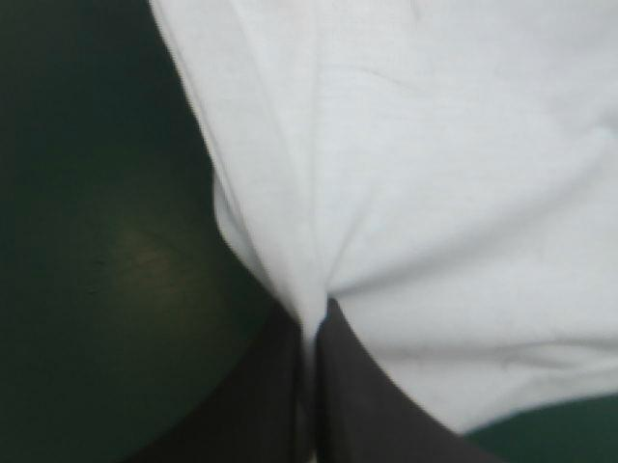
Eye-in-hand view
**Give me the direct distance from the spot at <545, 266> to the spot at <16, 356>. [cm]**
20.8

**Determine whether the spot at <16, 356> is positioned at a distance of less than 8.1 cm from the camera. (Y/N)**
N

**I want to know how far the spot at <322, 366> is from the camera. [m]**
0.087

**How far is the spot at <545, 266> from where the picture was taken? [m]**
0.176

